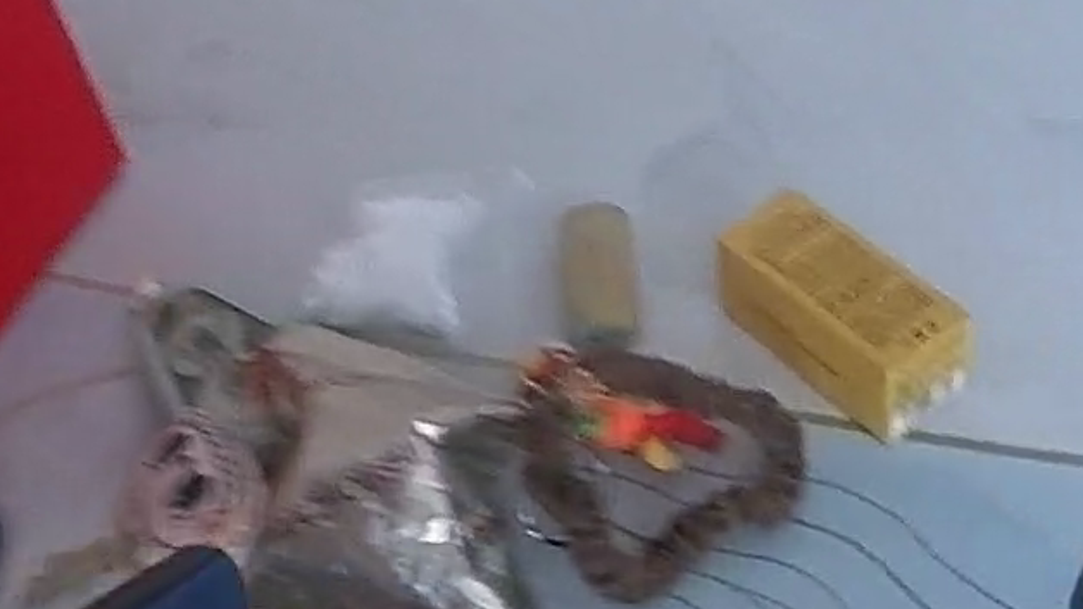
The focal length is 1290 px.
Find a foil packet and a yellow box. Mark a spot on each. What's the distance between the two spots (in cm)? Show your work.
Foil packet: at (381, 568), depth ≈ 29.7 cm
Yellow box: at (832, 304), depth ≈ 33.7 cm
Gap in the image plane ≈ 12.8 cm
Depth gap = 33.7 - 29.7 = 4.0 cm
Distance = √(gap in the image plane² + depth gap²) = √(12.8² + 4.0²) = 13.4 cm
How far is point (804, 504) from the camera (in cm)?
33.1
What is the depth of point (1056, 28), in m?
0.465
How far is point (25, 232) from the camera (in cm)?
41.3
